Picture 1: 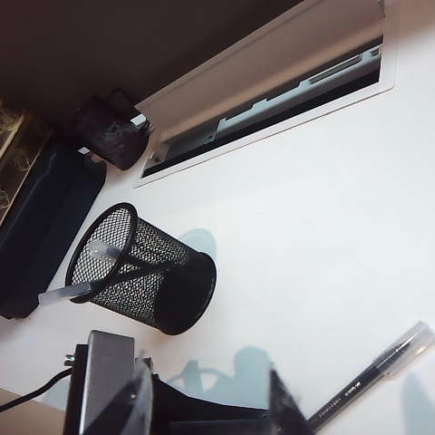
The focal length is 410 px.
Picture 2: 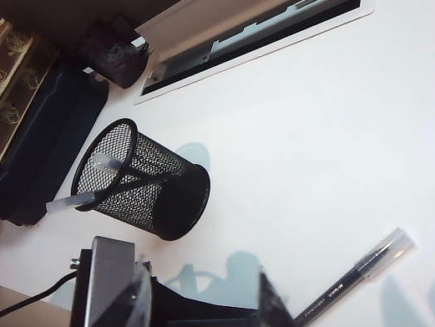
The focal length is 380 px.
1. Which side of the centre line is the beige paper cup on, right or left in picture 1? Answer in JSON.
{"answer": "left"}
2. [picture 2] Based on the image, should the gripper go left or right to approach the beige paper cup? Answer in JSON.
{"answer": "left"}
